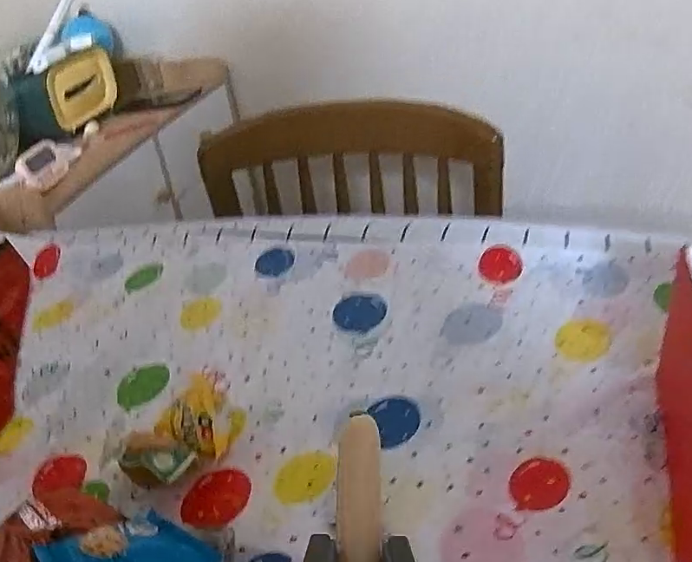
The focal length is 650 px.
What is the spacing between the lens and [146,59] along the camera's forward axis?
1.277m

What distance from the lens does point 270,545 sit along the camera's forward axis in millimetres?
342

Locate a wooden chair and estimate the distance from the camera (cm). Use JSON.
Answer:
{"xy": [355, 157], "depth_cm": 95.9}

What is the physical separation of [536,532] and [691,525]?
0.287ft

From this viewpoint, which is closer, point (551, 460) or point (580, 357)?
point (551, 460)

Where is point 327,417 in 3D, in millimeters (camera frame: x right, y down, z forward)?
(-13, 90, 425)

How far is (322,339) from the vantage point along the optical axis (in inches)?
19.66

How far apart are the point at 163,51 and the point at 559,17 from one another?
0.787m

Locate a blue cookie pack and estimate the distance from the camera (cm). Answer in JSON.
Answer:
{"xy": [121, 556], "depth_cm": 28.1}

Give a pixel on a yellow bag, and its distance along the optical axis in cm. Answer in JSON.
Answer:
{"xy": [182, 434], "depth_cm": 40.3}

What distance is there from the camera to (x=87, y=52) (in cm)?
108.6

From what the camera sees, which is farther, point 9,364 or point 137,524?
point 137,524

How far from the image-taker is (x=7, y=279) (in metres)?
0.243

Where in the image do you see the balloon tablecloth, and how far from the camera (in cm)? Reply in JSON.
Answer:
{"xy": [451, 374], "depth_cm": 44.3}

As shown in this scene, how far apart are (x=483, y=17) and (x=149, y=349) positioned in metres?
0.880

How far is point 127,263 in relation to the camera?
66.6 cm

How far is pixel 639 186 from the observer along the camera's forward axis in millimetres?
1178

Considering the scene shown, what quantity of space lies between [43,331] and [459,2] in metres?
0.893

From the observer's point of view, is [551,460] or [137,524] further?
[551,460]

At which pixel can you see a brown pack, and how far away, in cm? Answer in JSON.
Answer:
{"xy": [35, 539], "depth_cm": 30.0}

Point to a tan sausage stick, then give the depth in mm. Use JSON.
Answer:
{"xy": [357, 504], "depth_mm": 132}

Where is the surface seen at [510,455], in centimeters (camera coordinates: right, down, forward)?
(9.9, 10.3, 37.2)

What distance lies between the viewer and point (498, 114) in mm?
1186
